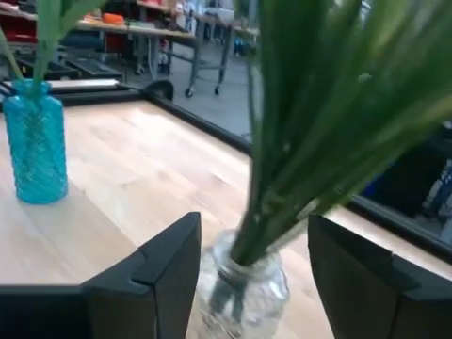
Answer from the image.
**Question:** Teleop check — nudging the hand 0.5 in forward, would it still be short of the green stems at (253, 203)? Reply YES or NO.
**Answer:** YES

